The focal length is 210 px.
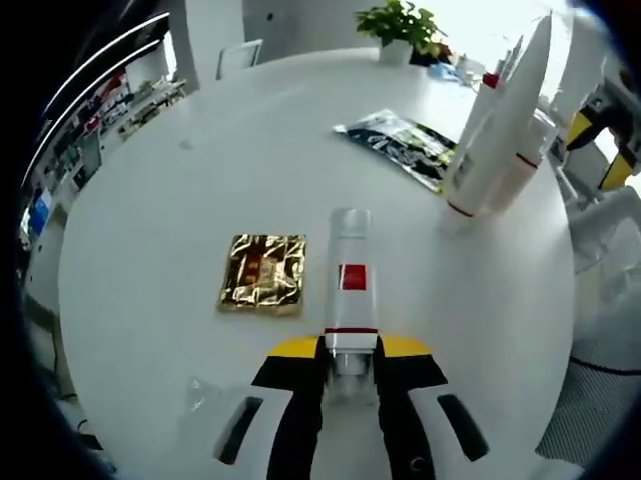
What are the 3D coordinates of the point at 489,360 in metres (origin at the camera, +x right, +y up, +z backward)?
(0.108, -0.084, -0.110)

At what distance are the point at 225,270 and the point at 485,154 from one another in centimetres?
19.5

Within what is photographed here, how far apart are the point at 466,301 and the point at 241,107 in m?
0.470

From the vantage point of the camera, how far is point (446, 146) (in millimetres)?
235

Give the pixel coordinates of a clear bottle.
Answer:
[351, 280]

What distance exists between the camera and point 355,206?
179 mm

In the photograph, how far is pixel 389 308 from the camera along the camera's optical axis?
0.134 meters

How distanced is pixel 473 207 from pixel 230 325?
0.618 ft

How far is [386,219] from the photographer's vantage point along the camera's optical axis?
0.172 metres

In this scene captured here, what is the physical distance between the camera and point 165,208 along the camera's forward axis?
0.599 ft

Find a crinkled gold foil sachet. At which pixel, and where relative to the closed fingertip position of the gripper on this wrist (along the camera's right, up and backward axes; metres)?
(262, 272), offset (-0.054, 0.031, -0.020)

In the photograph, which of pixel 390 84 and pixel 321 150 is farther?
pixel 390 84

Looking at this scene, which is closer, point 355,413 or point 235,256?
point 355,413

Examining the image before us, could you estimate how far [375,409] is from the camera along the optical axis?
0.100 metres

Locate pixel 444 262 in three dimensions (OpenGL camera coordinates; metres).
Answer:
(0.081, -0.013, -0.152)

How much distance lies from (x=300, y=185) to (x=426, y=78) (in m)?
0.679

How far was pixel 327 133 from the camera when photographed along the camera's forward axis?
245mm

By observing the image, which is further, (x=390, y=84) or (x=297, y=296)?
(x=390, y=84)

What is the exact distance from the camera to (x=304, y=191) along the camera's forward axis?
0.189m
